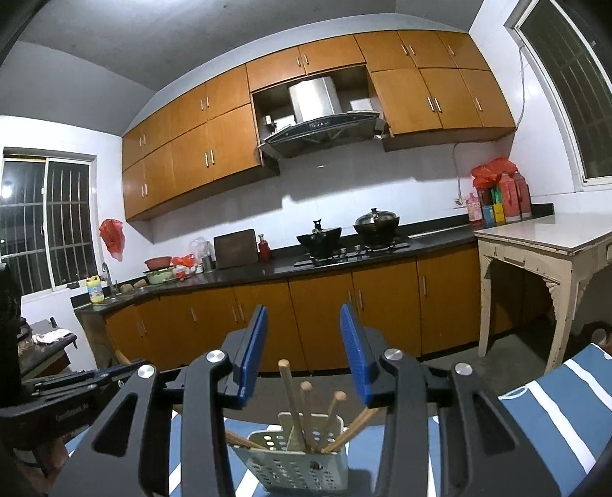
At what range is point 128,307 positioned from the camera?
1353mm

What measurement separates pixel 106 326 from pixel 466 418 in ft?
5.926

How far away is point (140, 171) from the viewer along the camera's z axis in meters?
1.844

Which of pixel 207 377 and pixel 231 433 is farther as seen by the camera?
pixel 231 433

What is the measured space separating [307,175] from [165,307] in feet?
5.201

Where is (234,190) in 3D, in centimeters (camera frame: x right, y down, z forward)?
(-64.0, -51.6, 204.0)

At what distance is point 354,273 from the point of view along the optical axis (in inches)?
52.13

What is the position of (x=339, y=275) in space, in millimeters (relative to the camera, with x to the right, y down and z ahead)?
(192, 154, 1342)

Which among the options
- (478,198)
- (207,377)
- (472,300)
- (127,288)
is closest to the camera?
(207,377)

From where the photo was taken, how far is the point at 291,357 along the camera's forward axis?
1490mm

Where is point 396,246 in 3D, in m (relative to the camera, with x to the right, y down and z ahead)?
(0.557, -0.014, 1.405)

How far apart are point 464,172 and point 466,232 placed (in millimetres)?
654

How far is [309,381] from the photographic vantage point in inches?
56.25

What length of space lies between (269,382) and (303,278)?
2.683 feet

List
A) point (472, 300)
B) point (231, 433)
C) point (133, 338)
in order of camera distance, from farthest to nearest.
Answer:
point (133, 338) > point (472, 300) > point (231, 433)

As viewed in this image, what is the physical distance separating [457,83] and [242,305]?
223.0 cm

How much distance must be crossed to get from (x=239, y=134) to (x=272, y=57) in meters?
0.731

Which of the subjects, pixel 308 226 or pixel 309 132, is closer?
pixel 309 132

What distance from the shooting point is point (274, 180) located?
195.0 cm

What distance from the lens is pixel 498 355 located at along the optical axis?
3.370 feet

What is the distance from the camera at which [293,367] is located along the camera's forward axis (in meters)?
1.502

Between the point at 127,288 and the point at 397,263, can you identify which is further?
the point at 127,288

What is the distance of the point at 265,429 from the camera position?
0.364m
